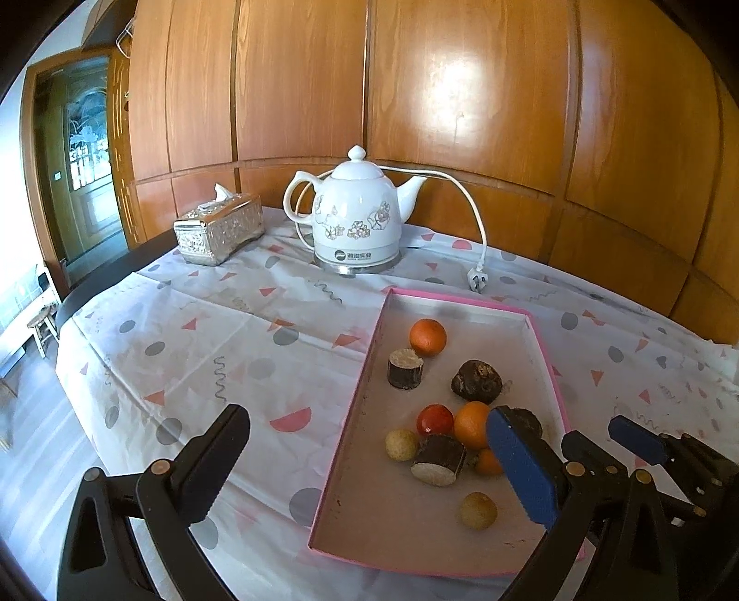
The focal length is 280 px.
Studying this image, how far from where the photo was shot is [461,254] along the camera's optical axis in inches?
19.36

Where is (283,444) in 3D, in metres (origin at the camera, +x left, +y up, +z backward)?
(0.068, -0.101, -0.212)

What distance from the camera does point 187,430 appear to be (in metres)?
0.209

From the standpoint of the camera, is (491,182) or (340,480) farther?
(491,182)

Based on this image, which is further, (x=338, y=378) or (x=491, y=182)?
(x=491, y=182)

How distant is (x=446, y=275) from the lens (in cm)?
44.8

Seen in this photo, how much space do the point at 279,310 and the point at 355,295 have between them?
0.344 ft

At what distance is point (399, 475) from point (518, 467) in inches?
5.57

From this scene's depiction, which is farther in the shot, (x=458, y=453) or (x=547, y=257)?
(x=547, y=257)

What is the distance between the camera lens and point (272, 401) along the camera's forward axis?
0.248 meters

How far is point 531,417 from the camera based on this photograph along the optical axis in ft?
0.671

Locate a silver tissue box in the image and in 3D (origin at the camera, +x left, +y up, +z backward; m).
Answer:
[218,228], at (0.275, 0.173, -0.454)

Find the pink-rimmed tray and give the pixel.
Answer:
[375,351]

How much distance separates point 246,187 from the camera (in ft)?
2.141

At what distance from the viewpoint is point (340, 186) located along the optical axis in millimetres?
386

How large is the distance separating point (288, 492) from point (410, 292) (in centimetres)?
26.4

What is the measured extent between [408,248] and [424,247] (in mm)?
32

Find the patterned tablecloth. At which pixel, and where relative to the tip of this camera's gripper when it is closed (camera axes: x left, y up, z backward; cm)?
(184,324), offset (25.3, 3.1, -20.6)

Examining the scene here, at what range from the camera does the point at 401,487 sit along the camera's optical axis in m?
0.183

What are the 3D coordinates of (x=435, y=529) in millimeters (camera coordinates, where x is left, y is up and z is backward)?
(-48, -145, -155)

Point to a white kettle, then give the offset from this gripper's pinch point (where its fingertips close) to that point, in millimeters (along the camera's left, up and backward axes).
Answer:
[355, 223], offset (16, 177, -266)
